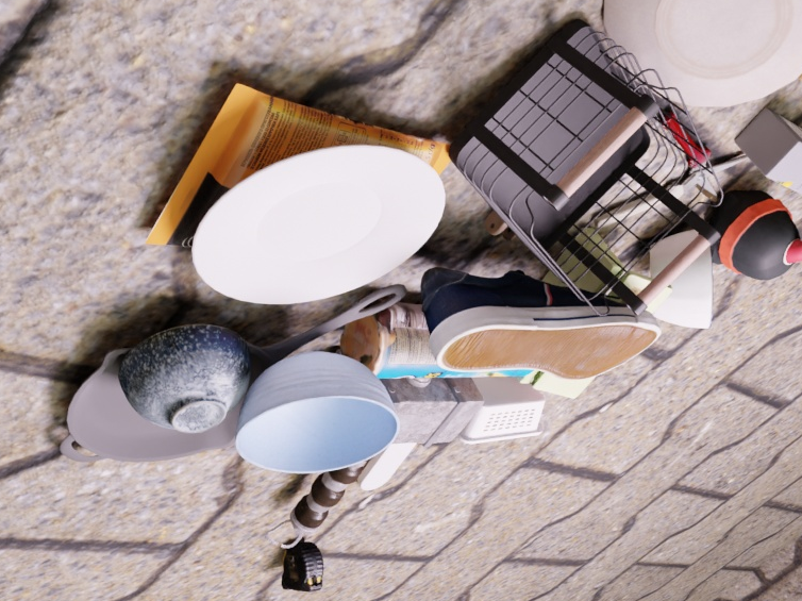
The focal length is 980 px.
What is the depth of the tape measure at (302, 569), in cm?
128.9
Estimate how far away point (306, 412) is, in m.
0.875
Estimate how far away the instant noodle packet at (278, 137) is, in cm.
79.7
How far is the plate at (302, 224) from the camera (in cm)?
79.1
